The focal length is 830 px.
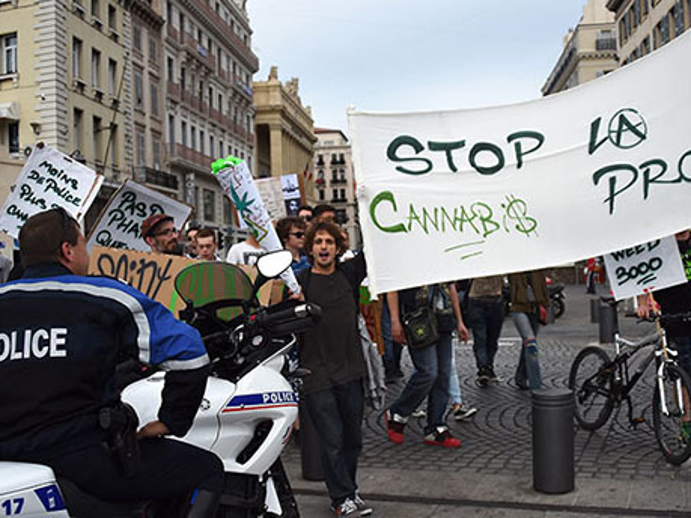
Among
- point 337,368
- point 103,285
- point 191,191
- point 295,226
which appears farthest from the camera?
point 191,191

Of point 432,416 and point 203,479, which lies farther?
point 432,416

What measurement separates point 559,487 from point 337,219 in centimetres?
245

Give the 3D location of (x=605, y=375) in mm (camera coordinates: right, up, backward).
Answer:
(2140, -959, -6696)

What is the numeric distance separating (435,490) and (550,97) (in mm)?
2677

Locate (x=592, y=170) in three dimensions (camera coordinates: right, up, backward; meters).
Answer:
(1.57, 0.56, -5.21)

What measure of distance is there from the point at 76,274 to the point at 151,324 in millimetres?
328

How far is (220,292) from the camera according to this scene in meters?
3.45

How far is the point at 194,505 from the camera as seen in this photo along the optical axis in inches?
111

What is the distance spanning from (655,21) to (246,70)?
112 ft

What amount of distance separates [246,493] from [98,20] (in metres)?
40.1

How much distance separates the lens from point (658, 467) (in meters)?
5.58

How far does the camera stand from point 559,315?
20.6 m

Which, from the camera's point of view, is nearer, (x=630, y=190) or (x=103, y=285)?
(x=103, y=285)

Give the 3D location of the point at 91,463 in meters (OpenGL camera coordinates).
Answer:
(-0.74, -0.59, -2.45)

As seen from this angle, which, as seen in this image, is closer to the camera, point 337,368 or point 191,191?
point 337,368

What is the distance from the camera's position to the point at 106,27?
40679mm

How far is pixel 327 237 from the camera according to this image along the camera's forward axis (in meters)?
5.04

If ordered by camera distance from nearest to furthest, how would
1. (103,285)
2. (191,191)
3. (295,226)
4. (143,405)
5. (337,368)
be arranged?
(103,285), (143,405), (337,368), (295,226), (191,191)

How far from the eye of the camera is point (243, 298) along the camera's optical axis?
135 inches

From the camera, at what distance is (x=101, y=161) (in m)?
39.6

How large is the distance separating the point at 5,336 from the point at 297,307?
1196 millimetres

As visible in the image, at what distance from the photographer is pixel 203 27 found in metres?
55.1
